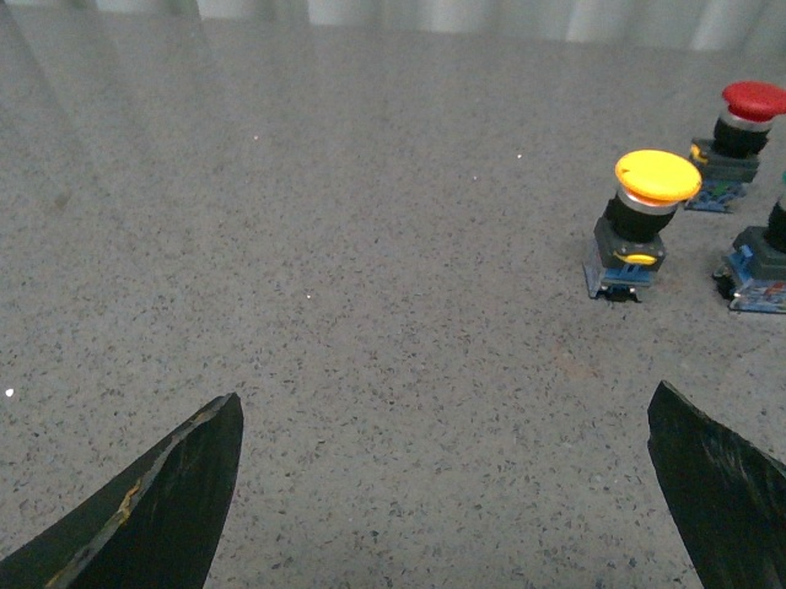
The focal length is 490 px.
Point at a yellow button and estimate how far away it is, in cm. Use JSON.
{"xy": [658, 177], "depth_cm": 22.7}
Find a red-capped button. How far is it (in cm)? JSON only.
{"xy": [754, 101], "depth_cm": 28.4}
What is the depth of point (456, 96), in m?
0.47
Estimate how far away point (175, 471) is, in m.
0.07
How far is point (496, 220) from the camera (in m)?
0.33
